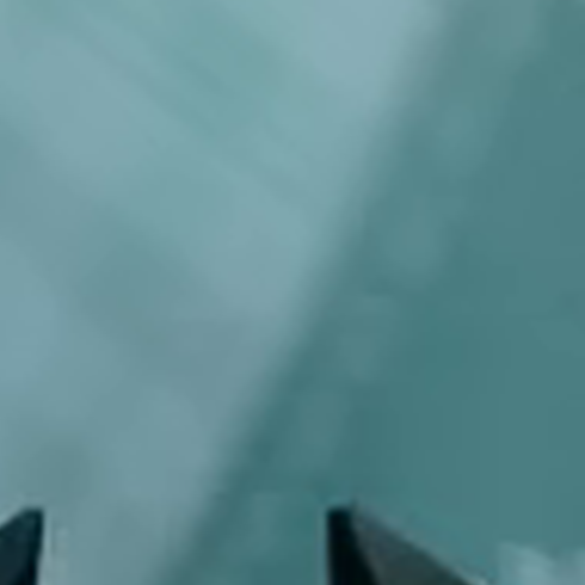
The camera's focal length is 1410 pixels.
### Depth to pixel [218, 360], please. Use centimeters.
45.2

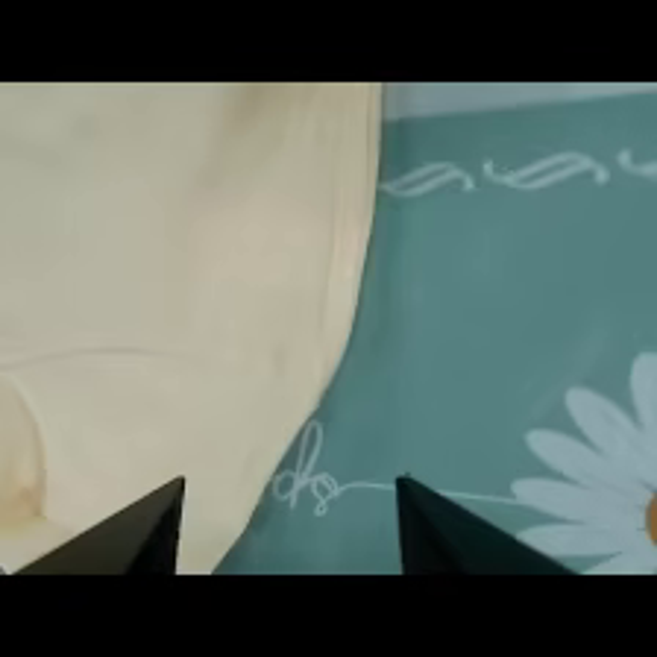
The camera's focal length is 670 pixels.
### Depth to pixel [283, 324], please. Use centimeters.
25.3

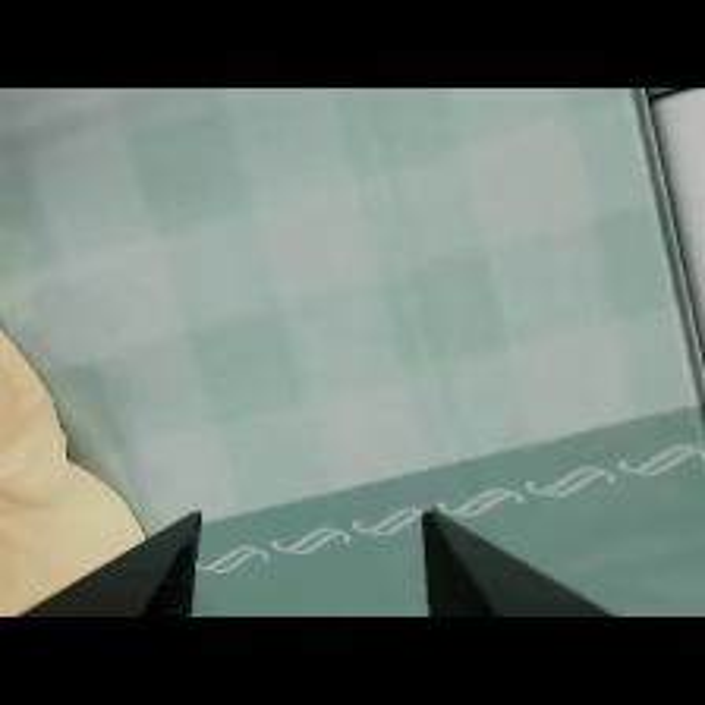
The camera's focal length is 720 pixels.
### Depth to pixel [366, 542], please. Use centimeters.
31.2

